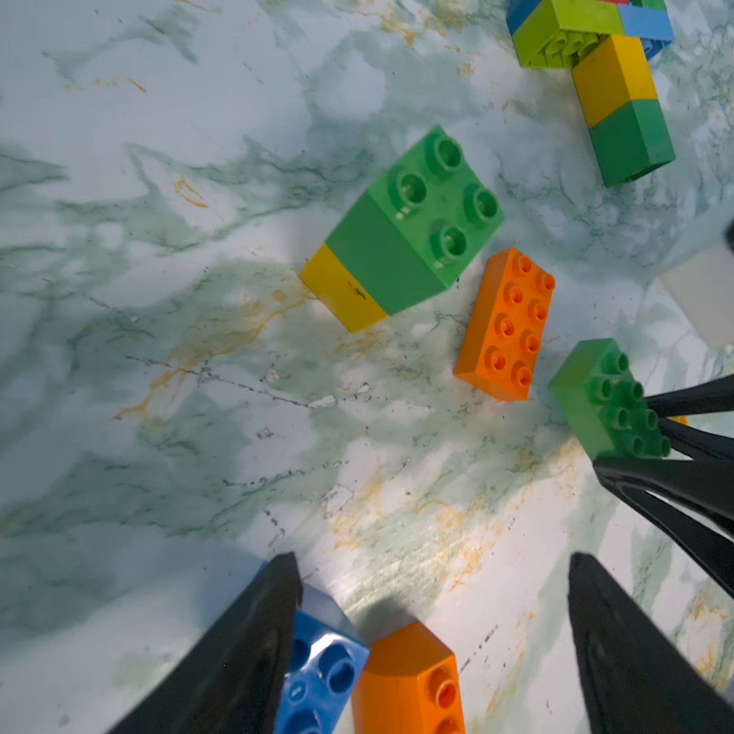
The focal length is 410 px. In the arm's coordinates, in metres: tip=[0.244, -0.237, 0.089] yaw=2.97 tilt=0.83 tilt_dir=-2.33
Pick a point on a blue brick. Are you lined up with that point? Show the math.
Blue brick: pixel (330, 656)
Where the gripper would land, going straight down: (322, 519)
Offset right in the image ≈ -0.010 m
Offset up in the image ≈ -0.027 m
Image right, in the arm's axes = (cos(yaw), sin(yaw)) = (cos(2.97), sin(2.97)) = (-0.985, 0.171)
Image up, in the arm's axes = (-sin(yaw), cos(yaw)) = (-0.171, -0.985)
Move = offset right · image right + offset up · image up = -0.010 · (-0.985, 0.171) + (-0.027) · (-0.171, -0.985) = (0.014, 0.025) m
Target = tip + move = (0.244, -0.237) + (0.014, 0.025) = (0.258, -0.212) m
Length of the move = √(0.014² + 0.025²) = 0.029 m
Lined up (within 0.02 m)? 0.029 ≥ 0.02, so no
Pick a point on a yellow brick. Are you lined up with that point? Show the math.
Yellow brick: pixel (326, 276)
Where the gripper would land, going straight down: (322, 519)
Offset right in the image ≈ -0.011 m
Offset up in the image ≈ 0.082 m
Image right, in the arm's axes = (cos(yaw), sin(yaw)) = (cos(2.97), sin(2.97)) = (-0.985, 0.171)
Image up, in the arm's axes = (-sin(yaw), cos(yaw)) = (-0.171, -0.985)
Move = offset right · image right + offset up · image up = -0.011 · (-0.985, 0.171) + 0.082 · (-0.171, -0.985) = (-0.003, -0.083) m
Target = tip + move = (0.244, -0.237) + (-0.003, -0.083) = (0.241, -0.320) m
Length of the move = √((-0.003)² + (-0.083)²) = 0.083 m
Lined up (within 0.02 m)? 0.083 ≥ 0.02, so no
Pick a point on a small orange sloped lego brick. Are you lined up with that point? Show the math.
Small orange sloped lego brick: pixel (501, 342)
Where the gripper would land, going straight down: (322, 519)
Offset right in the image ≈ 0.073 m
Offset up in the image ≈ 0.070 m
Image right, in the arm's axes = (cos(yaw), sin(yaw)) = (cos(2.97), sin(2.97)) = (-0.985, 0.171)
Image up, in the arm's axes = (-sin(yaw), cos(yaw)) = (-0.171, -0.985)
Move = offset right · image right + offset up · image up = 0.073 · (-0.985, 0.171) + 0.070 · (-0.171, -0.985) = (-0.084, -0.056) m
Target = tip + move = (0.244, -0.237) + (-0.084, -0.056) = (0.160, -0.293) m
Length of the move = √((-0.084)² + (-0.056)²) = 0.101 m
Lined up (within 0.02 m)? 0.101 ≥ 0.02, so no
